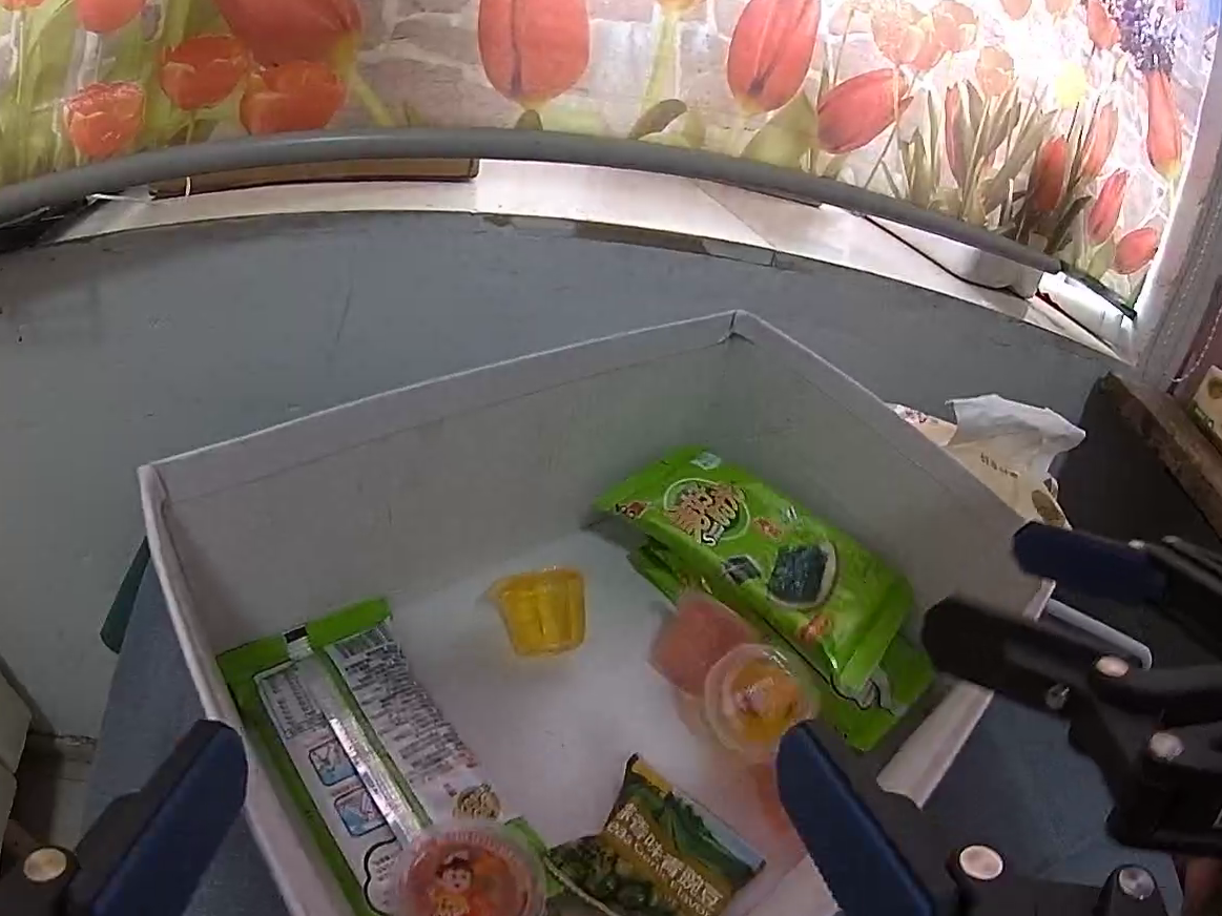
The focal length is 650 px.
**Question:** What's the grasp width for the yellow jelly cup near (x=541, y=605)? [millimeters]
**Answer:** Looks like 36 millimeters.

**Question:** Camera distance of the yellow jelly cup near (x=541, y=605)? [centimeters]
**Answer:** Maybe 27.7 centimeters.

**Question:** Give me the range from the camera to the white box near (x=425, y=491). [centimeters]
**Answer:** Close to 25.3 centimeters.

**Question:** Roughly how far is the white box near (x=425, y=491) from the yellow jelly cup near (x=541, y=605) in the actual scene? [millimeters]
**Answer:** About 71 millimeters apart.

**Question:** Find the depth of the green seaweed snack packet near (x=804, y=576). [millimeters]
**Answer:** The green seaweed snack packet near (x=804, y=576) sits about 267 millimeters away.

